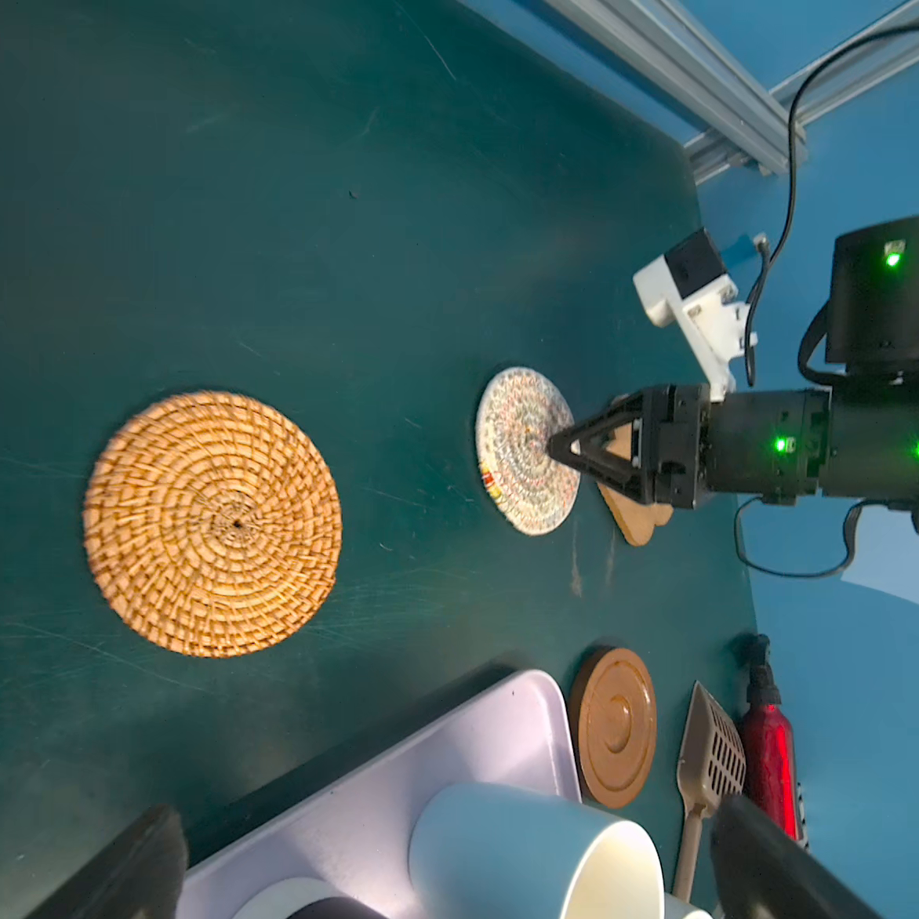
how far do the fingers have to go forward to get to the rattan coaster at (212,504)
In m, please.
~0.14 m

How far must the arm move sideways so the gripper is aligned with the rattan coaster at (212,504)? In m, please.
left 0.10 m

